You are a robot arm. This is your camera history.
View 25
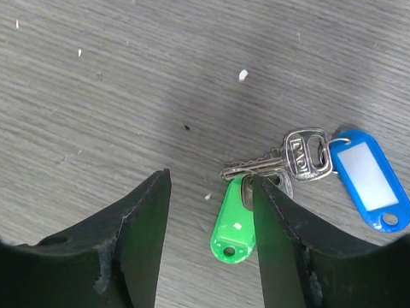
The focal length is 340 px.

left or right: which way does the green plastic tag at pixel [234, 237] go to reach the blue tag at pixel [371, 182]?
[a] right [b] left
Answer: [a]
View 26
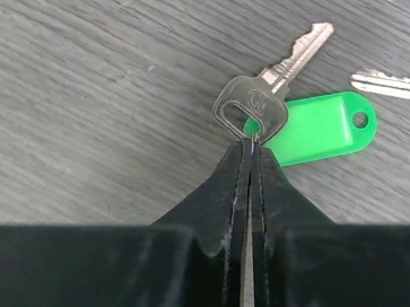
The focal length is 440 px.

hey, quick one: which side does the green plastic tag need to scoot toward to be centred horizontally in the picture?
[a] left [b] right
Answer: [a]
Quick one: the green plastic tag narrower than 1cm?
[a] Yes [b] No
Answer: [b]
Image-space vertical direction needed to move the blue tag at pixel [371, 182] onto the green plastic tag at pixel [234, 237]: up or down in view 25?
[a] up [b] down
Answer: [b]
